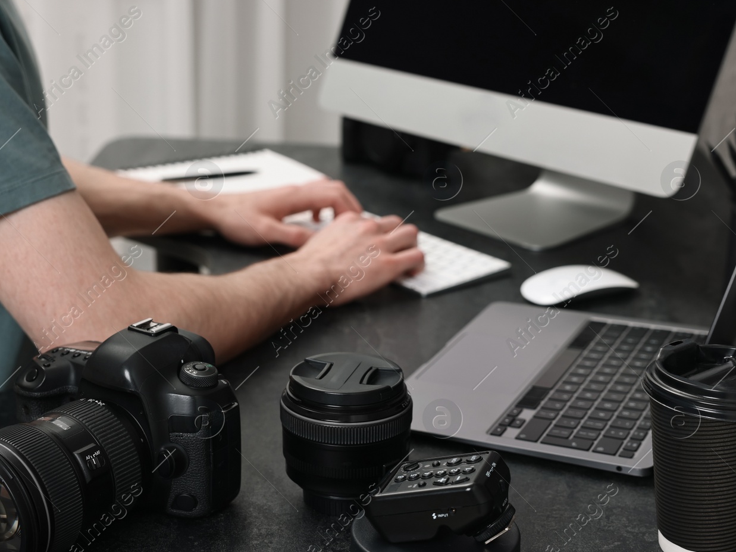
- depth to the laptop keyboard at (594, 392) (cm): 93
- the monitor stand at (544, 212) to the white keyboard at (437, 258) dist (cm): 17
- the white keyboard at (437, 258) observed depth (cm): 120
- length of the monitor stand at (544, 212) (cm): 20
